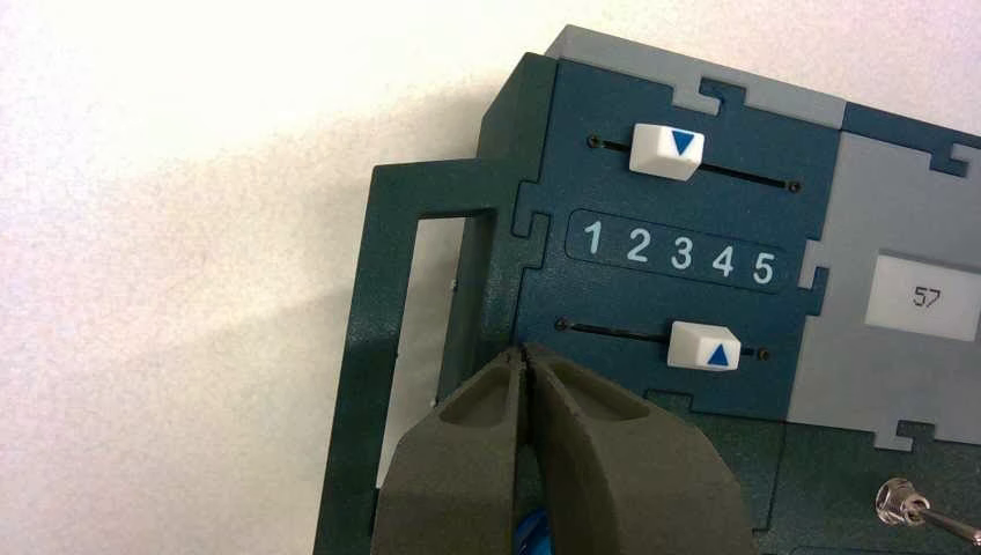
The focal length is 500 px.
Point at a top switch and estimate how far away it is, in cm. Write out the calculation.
Pixel: (665, 149)
Endpoints: (632, 145), (701, 158)
Span in pixels = √((701 − 632)² + (158 − 145)²) = 70 px
Actual span ≈ 2.0 cm
Depth = focal length × actual span / span in pixels = 500 × 2.0 / 70 = 14.3 cm
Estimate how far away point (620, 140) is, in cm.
15.0
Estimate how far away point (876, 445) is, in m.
0.175
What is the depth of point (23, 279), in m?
0.196
